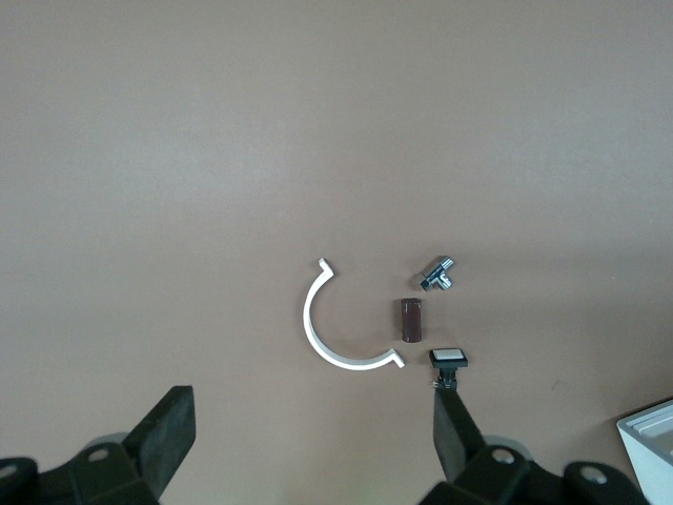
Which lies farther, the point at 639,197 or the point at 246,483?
the point at 246,483

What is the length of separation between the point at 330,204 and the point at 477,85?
26.7 cm

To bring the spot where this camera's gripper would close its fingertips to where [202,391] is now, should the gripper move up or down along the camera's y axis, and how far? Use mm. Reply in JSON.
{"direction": "down", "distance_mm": 148}

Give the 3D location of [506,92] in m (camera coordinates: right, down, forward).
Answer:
(0.235, -0.233, 0.573)

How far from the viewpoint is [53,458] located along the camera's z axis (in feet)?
2.132

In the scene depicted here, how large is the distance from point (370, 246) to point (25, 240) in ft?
1.693

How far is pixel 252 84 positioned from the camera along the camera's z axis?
0.574 meters

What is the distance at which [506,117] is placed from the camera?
57.7cm

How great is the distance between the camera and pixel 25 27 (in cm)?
56.7

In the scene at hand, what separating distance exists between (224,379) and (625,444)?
62.4 cm

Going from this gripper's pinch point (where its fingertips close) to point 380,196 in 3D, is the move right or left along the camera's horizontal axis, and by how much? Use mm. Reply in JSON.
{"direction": "right", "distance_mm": 69}

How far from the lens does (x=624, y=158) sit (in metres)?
0.584

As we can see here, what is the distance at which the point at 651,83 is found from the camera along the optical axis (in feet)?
1.870

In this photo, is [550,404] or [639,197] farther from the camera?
[550,404]

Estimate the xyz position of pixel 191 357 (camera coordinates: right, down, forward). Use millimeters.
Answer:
(-228, 155, 627)

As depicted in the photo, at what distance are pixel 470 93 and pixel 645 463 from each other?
0.588m

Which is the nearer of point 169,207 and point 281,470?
point 169,207

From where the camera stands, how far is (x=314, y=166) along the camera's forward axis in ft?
1.931

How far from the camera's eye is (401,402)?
24.96 inches

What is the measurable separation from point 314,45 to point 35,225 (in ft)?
1.603

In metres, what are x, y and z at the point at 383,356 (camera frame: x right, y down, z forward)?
(0.066, 0.150, 0.620)

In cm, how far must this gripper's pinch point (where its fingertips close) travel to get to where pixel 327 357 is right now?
45.3

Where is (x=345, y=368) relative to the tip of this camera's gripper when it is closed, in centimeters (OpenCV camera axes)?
(1.9, 10.9, 46.3)

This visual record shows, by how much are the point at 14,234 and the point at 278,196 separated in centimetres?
40.1

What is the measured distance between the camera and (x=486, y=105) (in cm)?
57.5
